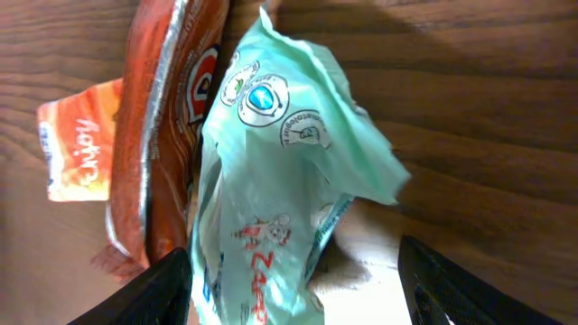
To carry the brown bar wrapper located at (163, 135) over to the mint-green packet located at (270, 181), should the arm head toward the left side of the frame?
no
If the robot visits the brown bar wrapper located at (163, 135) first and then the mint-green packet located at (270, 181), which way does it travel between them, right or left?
right
